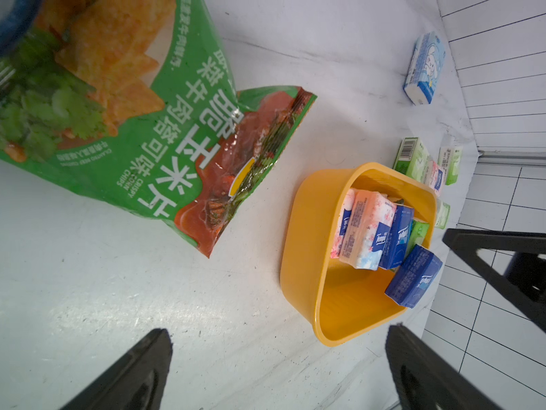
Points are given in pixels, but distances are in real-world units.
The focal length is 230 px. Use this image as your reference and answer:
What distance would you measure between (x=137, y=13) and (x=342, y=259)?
236mm

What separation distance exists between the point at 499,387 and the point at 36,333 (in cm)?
91.3

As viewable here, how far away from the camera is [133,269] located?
15.6 cm

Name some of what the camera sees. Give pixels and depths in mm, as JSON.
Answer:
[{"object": "white-and-blue packet", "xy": [424, 69], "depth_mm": 316}]

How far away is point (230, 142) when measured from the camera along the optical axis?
118mm

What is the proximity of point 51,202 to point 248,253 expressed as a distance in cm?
14.1

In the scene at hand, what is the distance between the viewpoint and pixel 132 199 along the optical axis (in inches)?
4.72

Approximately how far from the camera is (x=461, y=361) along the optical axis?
0.640 m

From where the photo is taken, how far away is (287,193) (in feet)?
0.765

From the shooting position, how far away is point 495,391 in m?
0.581

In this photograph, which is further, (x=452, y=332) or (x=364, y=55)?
(x=452, y=332)

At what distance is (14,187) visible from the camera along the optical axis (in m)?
0.115

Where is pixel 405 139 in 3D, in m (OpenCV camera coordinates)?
(0.205, -0.095, 0.357)

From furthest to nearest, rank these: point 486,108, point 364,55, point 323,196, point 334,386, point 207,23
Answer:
point 486,108
point 334,386
point 364,55
point 323,196
point 207,23

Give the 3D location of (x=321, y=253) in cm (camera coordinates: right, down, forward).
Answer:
(3.9, 3.7, 18.6)

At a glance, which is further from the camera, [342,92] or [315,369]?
[315,369]

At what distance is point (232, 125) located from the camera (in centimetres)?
11.3

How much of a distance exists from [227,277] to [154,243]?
0.233 ft
